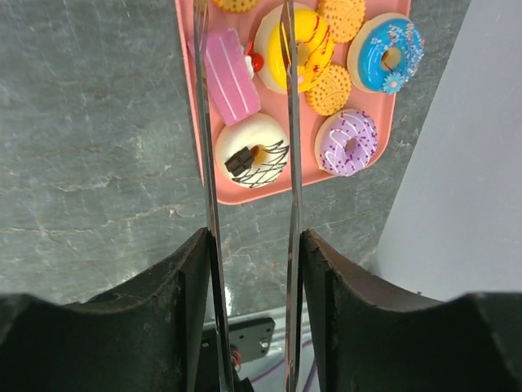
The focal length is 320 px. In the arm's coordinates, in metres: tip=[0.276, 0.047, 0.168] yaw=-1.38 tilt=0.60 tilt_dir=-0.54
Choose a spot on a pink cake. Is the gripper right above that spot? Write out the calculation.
Pink cake: at (229, 82)
Spot straight below the gripper: (180, 146)
Error right in the image ≈ 0.036 m
Error up in the image ≈ 0.054 m
Image right, in the arm's axes = (cos(yaw), sin(yaw)) = (cos(-1.38), sin(-1.38)) = (0.190, -0.982)
Image up, in the arm's axes = (-sin(yaw), cos(yaw)) = (0.982, 0.190)
Move = error right × image right + error up × image up = 0.036 × (0.190, -0.982) + 0.054 × (0.982, 0.190) = (0.060, -0.025) m
New position = tip + move = (0.276, 0.047) + (0.060, -0.025) = (0.336, 0.022) m
Distance to move = √(0.060² + (-0.025)²) = 0.065 m
Lined up (within 0.02 m)? 0.065 ≥ 0.02, so no
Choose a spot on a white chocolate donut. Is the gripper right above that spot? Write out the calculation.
White chocolate donut: at (254, 159)
Spot straight below the gripper: (180, 146)
Error right in the image ≈ 0.053 m
Error up in the image ≈ -0.008 m
Image right, in the arm's axes = (cos(yaw), sin(yaw)) = (cos(-1.38), sin(-1.38)) = (0.190, -0.982)
Image up, in the arm's axes = (-sin(yaw), cos(yaw)) = (0.982, 0.190)
Move = error right × image right + error up × image up = 0.053 × (0.190, -0.982) + (-0.008) × (0.982, 0.190) = (0.002, -0.054) m
New position = tip + move = (0.276, 0.047) + (0.002, -0.054) = (0.278, -0.007) m
Distance to move = √(0.002² + (-0.054)²) = 0.054 m
Lined up (within 0.02 m)? 0.054 ≥ 0.02, so no
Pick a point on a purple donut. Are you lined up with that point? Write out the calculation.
Purple donut: at (348, 143)
Spot straight below the gripper: (180, 146)
Error right in the image ≈ 0.170 m
Error up in the image ≈ -0.015 m
Image right, in the arm's axes = (cos(yaw), sin(yaw)) = (cos(-1.38), sin(-1.38)) = (0.190, -0.982)
Image up, in the arm's axes = (-sin(yaw), cos(yaw)) = (0.982, 0.190)
Move = error right × image right + error up × image up = 0.170 × (0.190, -0.982) + (-0.015) × (0.982, 0.190) = (0.018, -0.170) m
New position = tip + move = (0.276, 0.047) + (0.018, -0.170) = (0.294, -0.123) m
Distance to move = √(0.018² + (-0.170)²) = 0.171 m
Lined up (within 0.02 m)? 0.171 ≥ 0.02, so no
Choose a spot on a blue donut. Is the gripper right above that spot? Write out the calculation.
Blue donut: at (387, 53)
Spot straight below the gripper: (180, 146)
Error right in the image ≈ 0.195 m
Error up in the image ≈ 0.072 m
Image right, in the arm's axes = (cos(yaw), sin(yaw)) = (cos(-1.38), sin(-1.38)) = (0.190, -0.982)
Image up, in the arm's axes = (-sin(yaw), cos(yaw)) = (0.982, 0.190)
Move = error right × image right + error up × image up = 0.195 × (0.190, -0.982) + 0.072 × (0.982, 0.190) = (0.108, -0.178) m
New position = tip + move = (0.276, 0.047) + (0.108, -0.178) = (0.384, -0.131) m
Distance to move = √(0.108² + (-0.178)²) = 0.208 m
Lined up (within 0.02 m)? 0.208 ≥ 0.02, so no
